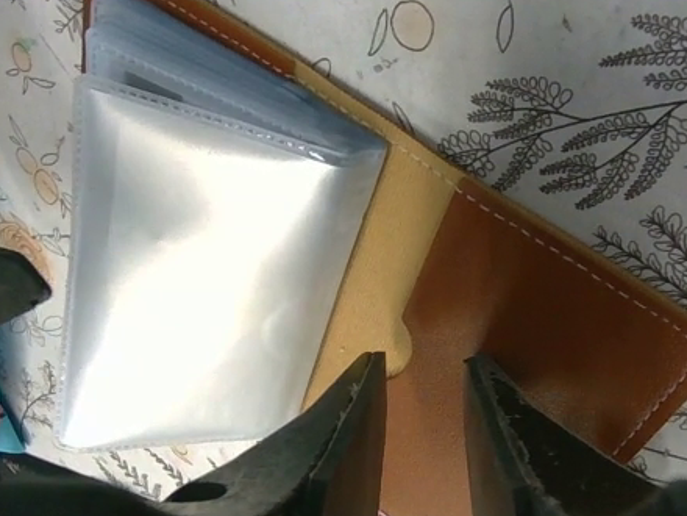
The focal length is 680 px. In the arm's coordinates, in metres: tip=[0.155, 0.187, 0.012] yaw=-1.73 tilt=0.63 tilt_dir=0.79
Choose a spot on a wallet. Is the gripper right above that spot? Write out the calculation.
Wallet: pixel (469, 280)
Where the gripper would land: (438, 353)
Offset right in the picture ≈ 0.007 m
Offset up in the picture ≈ 0.020 m
Picture right, in the arm's axes = (cos(yaw), sin(yaw)) = (cos(-1.73), sin(-1.73)) = (-0.159, -0.987)
Picture up, in the arm's axes = (-sin(yaw), cos(yaw)) = (0.987, -0.159)
Move = offset right · picture right + offset up · picture up = 0.007 · (-0.159, -0.987) + 0.020 · (0.987, -0.159) = (0.019, -0.010) m
Goal = tip + move = (0.155, 0.187) + (0.019, -0.010) = (0.174, 0.177) m
Length of the move = √(0.019² + (-0.010)²) = 0.021 m
Lined up (within 0.02 m)? 0.021 ≥ 0.02, so no
